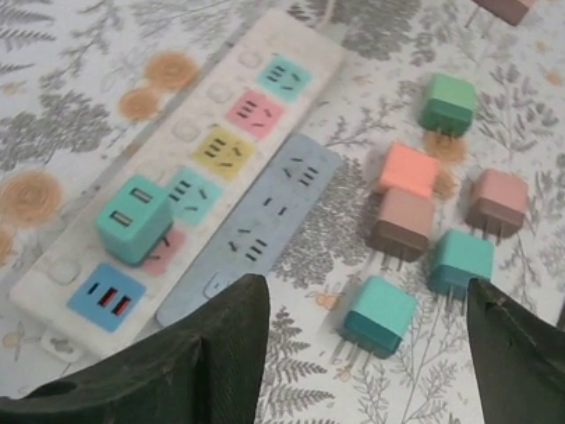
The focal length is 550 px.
Sliding the grey-blue power strip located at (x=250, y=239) straight sideways in the image until it meets the teal cube plug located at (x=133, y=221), which direction would it travel: left or right?
Answer: left
Numbering the items starting from the image's left edge, which gets number 1, the grey-blue power strip or the teal cube plug?
Answer: the teal cube plug
